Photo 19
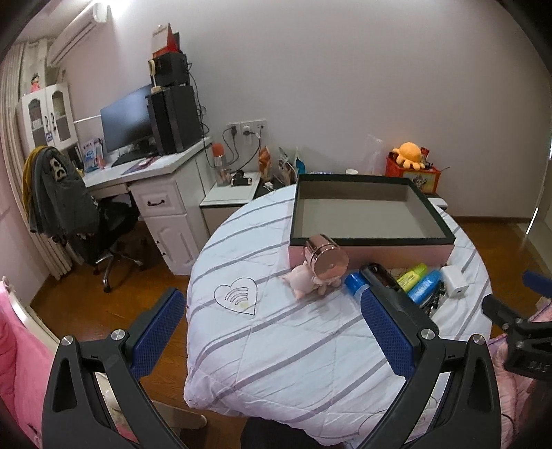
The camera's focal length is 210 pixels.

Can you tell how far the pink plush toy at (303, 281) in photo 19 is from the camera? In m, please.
~0.269 meters

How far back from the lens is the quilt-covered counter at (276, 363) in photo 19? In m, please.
~0.203 meters

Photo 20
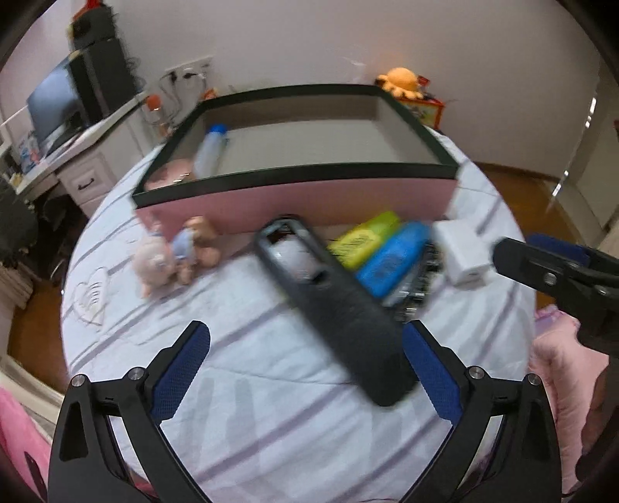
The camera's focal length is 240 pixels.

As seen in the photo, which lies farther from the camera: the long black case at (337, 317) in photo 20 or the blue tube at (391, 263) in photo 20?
the blue tube

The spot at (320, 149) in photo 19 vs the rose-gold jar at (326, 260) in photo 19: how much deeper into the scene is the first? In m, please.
~0.985 meters

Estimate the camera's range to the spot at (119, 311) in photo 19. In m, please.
~1.034 meters

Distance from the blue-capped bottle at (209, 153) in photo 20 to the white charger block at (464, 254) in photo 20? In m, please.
~0.274 meters

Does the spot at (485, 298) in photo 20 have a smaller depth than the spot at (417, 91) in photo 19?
yes

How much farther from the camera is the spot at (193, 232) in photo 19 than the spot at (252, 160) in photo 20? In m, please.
0.795 meters

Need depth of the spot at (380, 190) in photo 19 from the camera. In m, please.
~0.450 meters

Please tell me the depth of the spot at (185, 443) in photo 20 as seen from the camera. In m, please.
~0.100 meters

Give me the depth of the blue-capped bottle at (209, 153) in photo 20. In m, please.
~0.243 meters

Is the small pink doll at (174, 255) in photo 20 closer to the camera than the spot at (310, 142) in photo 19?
yes

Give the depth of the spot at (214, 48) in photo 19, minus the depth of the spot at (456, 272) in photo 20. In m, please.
0.753 meters

